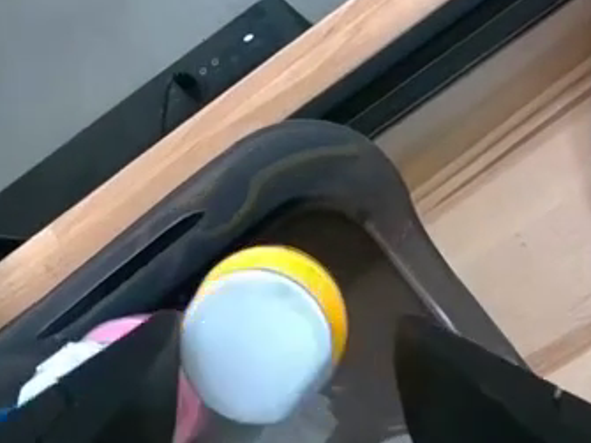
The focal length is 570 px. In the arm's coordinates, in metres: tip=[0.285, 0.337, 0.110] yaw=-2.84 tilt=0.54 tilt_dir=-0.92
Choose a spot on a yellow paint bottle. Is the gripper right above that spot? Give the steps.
Yellow paint bottle: pixel (261, 332)
Where the gripper would land: (289, 349)
Error right in the image: about -0.002 m
Error up in the image: about 0.003 m
Image right, in the arm's axes = (cos(yaw), sin(yaw)) = (cos(-2.84), sin(-2.84)) = (-0.955, -0.297)
Image up, in the arm's axes = (-sin(yaw), cos(yaw)) = (0.297, -0.955)
Move = error right * image right + error up * image up = -0.002 * (-0.955, -0.297) + 0.003 * (0.297, -0.955) = (0.003, -0.002) m
Goal = tip + move = (0.285, 0.337) + (0.003, -0.002) = (0.288, 0.335) m
Length of the move = sqrt(0.003^2 + (-0.002)^2) = 0.004 m
Lined up (within 0.02 m)? 0.004 < 0.02, so yes
